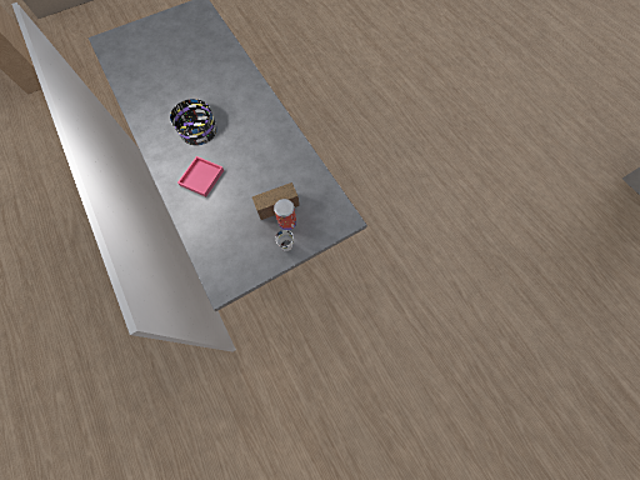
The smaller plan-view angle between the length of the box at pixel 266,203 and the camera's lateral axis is 23°.
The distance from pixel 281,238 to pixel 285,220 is 7.2 centimeters.
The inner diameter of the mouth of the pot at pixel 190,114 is 15.4 centimeters.
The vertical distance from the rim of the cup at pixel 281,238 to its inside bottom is 7.3 centimeters.
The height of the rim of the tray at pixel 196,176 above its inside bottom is 1.8 centimeters.
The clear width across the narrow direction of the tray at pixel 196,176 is 10.7 centimeters.
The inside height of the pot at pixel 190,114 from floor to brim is 8.7 centimeters.
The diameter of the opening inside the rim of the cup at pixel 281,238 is 5.8 centimeters.
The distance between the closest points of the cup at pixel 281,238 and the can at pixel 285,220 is 2.8 centimeters.
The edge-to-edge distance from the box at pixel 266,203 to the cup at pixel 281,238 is 9.9 centimeters.
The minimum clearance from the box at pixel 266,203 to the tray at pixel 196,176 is 18.8 centimeters.
